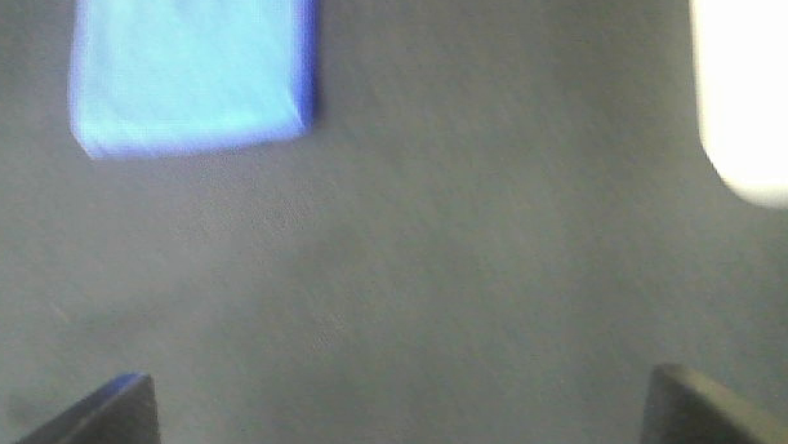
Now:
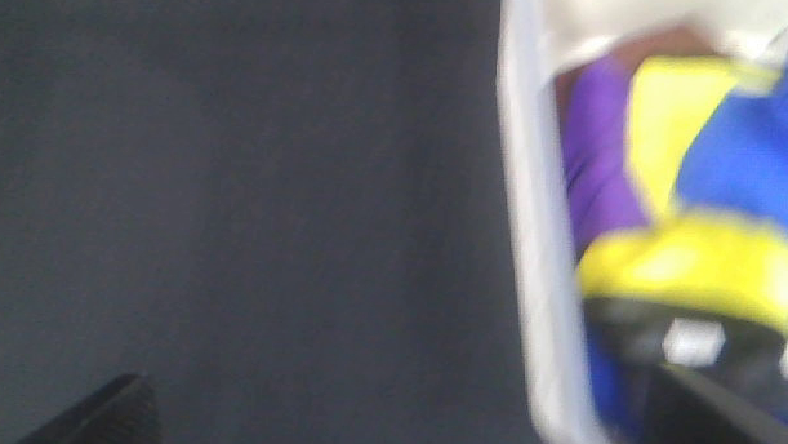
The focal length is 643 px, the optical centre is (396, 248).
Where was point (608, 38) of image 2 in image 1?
out of view
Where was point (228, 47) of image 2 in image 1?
out of view
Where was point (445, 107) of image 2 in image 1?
out of view
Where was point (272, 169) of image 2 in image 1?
out of view
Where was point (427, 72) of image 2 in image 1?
out of view
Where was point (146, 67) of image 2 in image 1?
out of view
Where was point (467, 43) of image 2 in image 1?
out of view
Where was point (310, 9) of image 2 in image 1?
out of view
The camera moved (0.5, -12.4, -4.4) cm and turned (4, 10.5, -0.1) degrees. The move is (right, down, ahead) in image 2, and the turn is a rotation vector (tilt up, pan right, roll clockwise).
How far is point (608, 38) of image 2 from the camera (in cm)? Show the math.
In image 1: out of view, so can't triangulate
Estimated depth ≈ 53.3 cm
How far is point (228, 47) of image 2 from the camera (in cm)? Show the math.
In image 1: out of view, so can't triangulate
Estimated depth ≈ 52.2 cm
